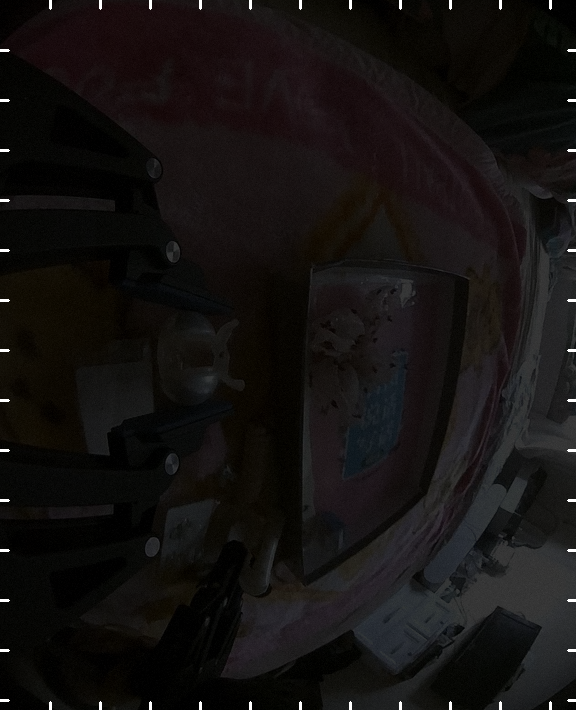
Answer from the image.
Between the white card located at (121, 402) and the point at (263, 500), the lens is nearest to the white card located at (121, 402).
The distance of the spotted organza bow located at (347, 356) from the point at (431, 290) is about 16.5 centimetres.
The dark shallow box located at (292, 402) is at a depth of 16.2 centimetres.
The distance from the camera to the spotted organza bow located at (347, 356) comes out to 18.0 centimetres.
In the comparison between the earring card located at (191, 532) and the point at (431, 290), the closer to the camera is the earring card located at (191, 532).
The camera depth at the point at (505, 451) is 105.7 centimetres.
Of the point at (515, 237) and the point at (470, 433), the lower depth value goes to the point at (515, 237).
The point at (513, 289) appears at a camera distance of 43.5 centimetres.
